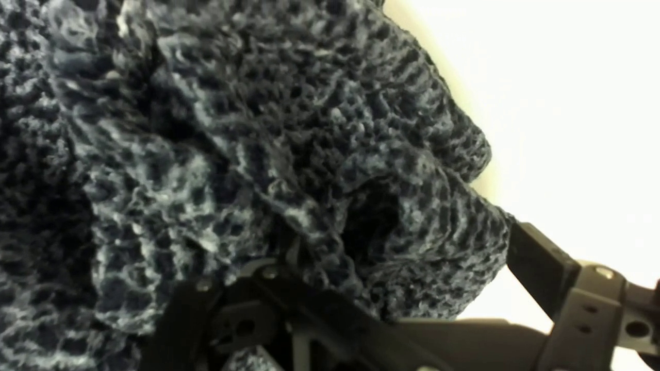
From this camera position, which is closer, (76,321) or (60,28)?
(60,28)

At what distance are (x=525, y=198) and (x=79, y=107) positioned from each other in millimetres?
238

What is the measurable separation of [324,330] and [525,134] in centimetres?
20.3

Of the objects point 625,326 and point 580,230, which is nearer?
point 625,326

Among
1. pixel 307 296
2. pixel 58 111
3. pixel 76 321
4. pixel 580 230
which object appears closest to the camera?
pixel 307 296

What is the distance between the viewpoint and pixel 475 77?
8.96 inches

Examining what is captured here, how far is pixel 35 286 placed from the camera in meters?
0.16

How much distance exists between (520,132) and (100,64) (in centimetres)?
22.1

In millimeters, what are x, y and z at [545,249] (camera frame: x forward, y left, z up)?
(131, -74, -21)

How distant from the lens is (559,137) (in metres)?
0.23

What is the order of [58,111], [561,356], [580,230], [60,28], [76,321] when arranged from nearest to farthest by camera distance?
[561,356], [60,28], [76,321], [58,111], [580,230]

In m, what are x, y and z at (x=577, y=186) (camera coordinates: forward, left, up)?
(0.238, -0.155, 0.001)

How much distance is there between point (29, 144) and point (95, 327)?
113 mm

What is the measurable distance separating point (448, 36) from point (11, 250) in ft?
0.81

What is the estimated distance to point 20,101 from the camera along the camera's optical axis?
0.677 feet

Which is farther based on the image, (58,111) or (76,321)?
(58,111)

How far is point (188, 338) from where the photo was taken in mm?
86

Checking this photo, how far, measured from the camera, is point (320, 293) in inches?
3.76

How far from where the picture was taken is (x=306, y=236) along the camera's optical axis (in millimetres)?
135

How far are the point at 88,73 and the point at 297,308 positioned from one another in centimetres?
10.3

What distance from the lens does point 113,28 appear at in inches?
4.81

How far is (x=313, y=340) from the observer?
0.298ft

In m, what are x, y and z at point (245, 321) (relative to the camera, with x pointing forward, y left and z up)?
(0.114, 0.026, -0.040)
